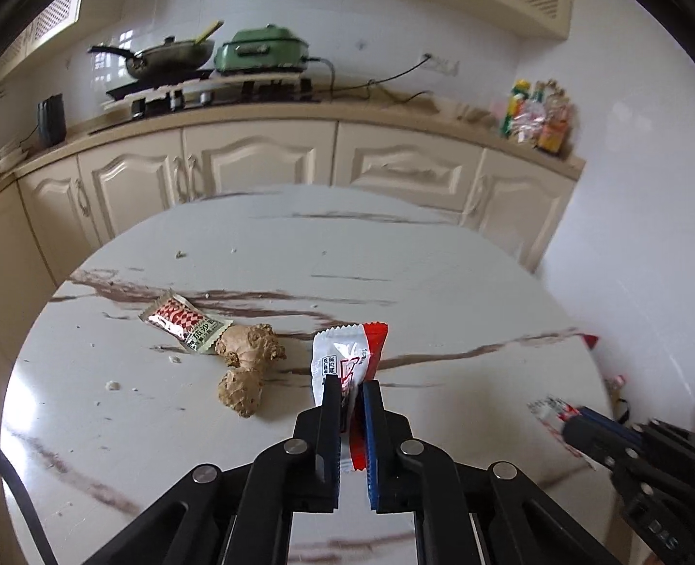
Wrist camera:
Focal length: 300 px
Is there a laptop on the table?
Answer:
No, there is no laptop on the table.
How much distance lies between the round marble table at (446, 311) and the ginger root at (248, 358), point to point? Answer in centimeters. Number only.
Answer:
14.5
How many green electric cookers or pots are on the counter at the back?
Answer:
Just one.
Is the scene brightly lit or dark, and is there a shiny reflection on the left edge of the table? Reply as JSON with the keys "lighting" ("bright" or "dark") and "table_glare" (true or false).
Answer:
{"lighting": "bright", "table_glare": true}
